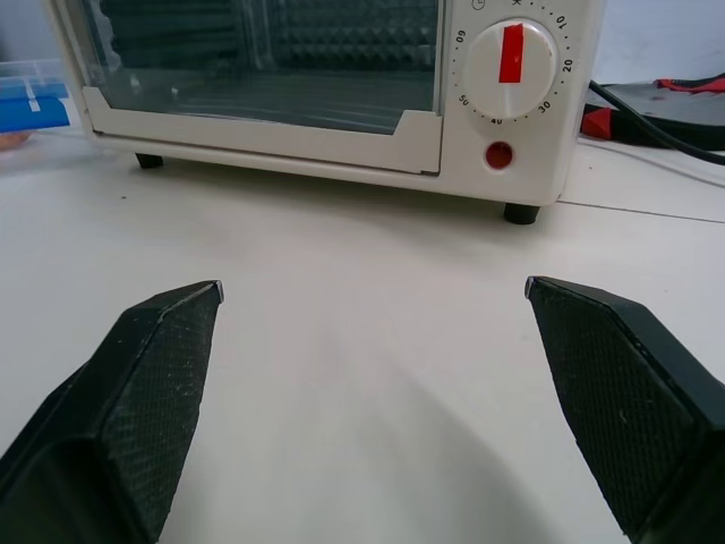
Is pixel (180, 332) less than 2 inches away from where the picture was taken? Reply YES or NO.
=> NO
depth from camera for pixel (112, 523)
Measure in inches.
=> approximately 2.4 inches
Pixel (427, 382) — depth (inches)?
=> approximately 5.7 inches
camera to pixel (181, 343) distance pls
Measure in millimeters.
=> approximately 80 millimeters
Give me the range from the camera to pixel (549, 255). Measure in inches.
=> approximately 8.6 inches
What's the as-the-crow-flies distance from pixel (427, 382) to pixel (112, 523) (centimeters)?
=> approximately 10.2 centimeters
